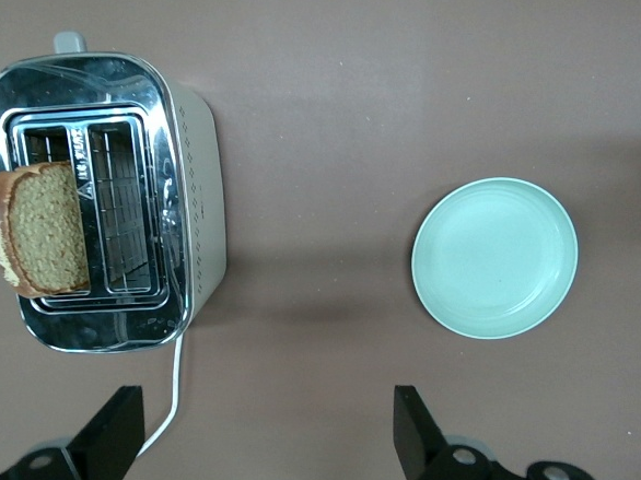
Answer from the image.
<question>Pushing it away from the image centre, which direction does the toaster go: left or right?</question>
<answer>Left</answer>
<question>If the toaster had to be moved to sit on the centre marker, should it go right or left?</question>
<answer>Right</answer>
